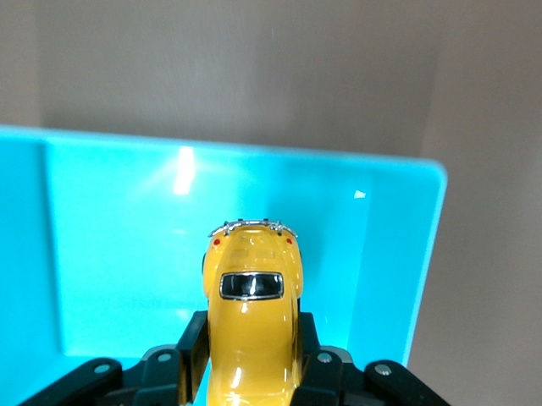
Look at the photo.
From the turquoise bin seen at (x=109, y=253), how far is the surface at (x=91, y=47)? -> 17.7 cm
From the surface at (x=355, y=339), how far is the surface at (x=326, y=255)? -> 9.0 cm
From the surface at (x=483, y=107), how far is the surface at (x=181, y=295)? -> 33.2 cm
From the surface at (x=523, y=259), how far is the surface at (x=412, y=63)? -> 23.2 cm
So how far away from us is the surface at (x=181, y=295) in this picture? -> 31.9 cm
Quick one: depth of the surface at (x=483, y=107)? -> 29.5 cm
